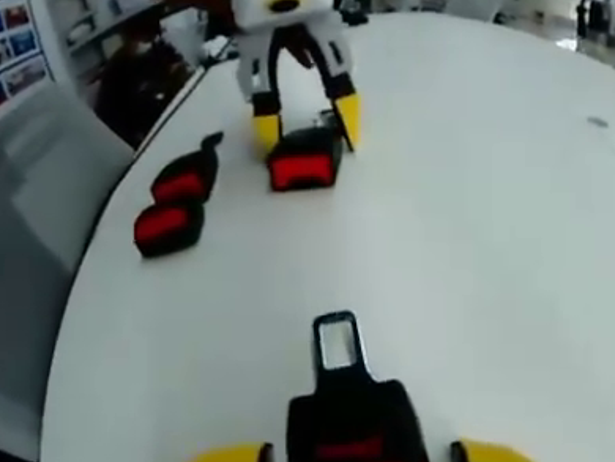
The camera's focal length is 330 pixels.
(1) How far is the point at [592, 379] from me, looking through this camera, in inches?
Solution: 4.1 in
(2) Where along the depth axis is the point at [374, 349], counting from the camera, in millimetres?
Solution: 148 mm
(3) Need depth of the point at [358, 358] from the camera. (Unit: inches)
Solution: 5.2 in
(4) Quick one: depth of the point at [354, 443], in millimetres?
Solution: 90 mm
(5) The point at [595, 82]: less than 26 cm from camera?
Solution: no
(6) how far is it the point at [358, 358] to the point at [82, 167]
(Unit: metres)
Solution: 0.417 m
